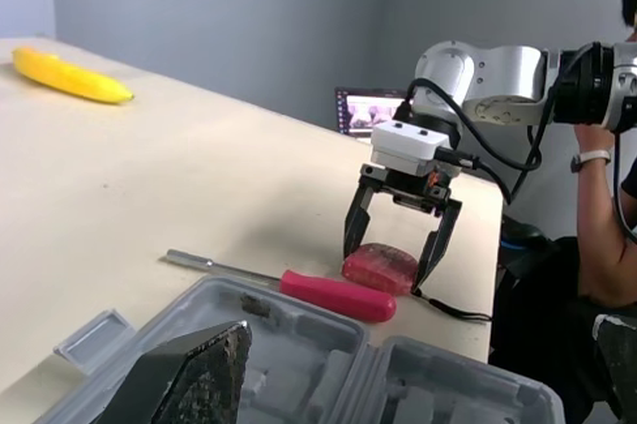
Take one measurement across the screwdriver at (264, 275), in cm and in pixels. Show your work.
Actual size ≈ 17.7 cm
Endpoints: (170, 249), (395, 312)
Apparent size = √((395 - 170)² + (312 - 249)²) = 234 px
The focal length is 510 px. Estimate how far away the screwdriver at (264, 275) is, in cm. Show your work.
Distance from the camera = focal length × actual size / apparent size = 510 × 17.7 / 234 = 38.6 cm
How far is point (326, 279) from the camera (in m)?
0.38
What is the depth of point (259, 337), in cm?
32.6
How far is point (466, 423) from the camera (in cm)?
29.6
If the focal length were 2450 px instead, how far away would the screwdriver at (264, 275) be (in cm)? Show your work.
Distance from the camera = focal length × actual size / apparent size = 2450 × 17.7 / 234 = 185.3 cm
